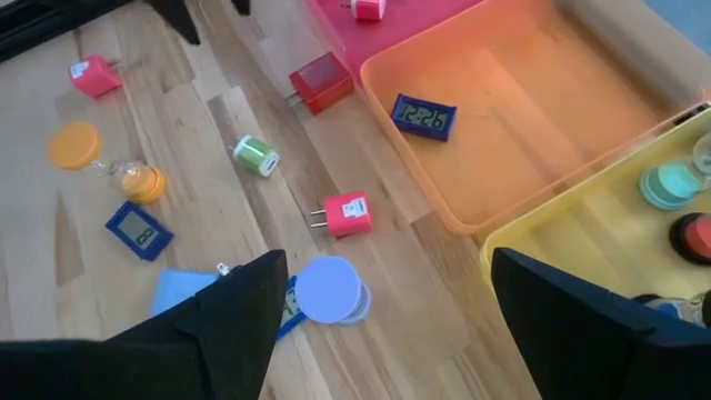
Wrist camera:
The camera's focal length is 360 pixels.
what depth is the lavender hourglass near 331,290 at
[m] Number only.
Answer: 0.235
Longest visible extent of the dark blue timer near 422,117, in m? Number only.
Answer: 0.064
the dark blue timer near 422,117, width
[m] Number only.
Answer: 0.037
What distance is the dark blue timer near 422,117 from the camera at, in m? Number only.
Answer: 0.368
What distance is there between the dark blue timer near 422,117 and the lavender hourglass near 331,290, in m? Number only.
Answer: 0.213
